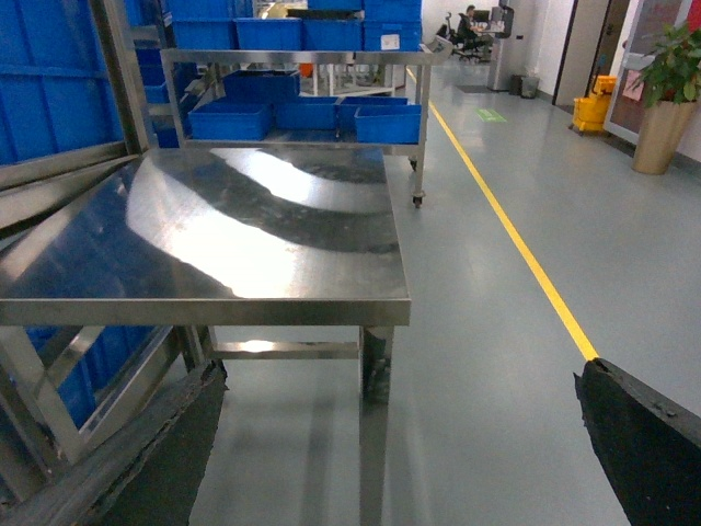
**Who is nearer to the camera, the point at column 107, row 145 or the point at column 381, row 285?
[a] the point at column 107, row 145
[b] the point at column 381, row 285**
b

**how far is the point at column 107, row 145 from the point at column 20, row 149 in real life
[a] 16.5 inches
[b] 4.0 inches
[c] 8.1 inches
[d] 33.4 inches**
c

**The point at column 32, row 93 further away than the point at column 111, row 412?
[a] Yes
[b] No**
b

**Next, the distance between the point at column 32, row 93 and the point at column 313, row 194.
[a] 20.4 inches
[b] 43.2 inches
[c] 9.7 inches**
a

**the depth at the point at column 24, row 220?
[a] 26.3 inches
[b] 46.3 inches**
a

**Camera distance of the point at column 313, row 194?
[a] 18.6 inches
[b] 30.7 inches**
b

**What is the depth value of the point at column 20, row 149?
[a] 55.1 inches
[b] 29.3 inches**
b

